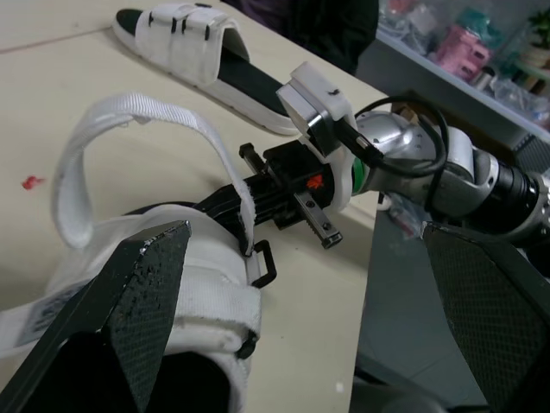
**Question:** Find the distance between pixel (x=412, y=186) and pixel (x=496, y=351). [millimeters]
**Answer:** Approximately 239 mm

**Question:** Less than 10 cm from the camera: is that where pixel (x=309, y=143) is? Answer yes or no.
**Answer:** No

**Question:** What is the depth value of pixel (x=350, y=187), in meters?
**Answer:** Approximately 0.253 m

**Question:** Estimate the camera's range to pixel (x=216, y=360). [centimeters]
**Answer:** Approximately 13.8 cm

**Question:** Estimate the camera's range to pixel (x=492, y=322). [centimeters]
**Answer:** Approximately 7.0 cm

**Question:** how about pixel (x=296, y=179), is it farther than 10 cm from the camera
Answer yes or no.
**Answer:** Yes

